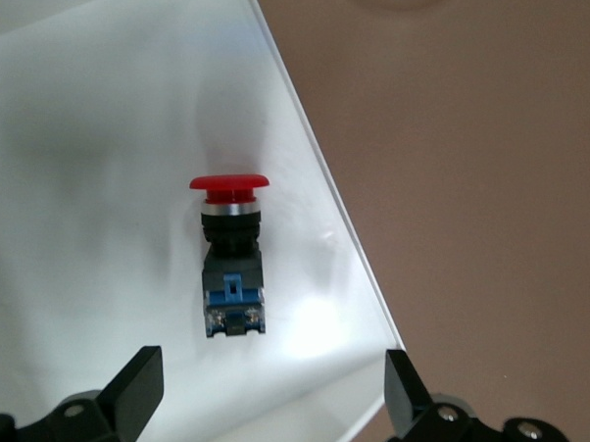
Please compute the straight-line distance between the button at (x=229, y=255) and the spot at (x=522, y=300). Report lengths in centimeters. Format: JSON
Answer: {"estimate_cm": 33.9}
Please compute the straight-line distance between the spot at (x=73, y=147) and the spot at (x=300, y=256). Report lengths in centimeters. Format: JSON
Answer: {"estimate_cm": 18.4}
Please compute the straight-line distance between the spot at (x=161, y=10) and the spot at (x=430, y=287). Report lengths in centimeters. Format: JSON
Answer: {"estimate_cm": 33.4}
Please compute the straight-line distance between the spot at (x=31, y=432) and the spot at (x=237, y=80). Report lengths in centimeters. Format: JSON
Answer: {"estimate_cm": 24.2}
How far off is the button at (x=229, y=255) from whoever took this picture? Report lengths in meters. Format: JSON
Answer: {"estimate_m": 0.188}
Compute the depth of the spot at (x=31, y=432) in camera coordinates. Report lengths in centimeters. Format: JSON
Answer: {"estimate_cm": 10.7}
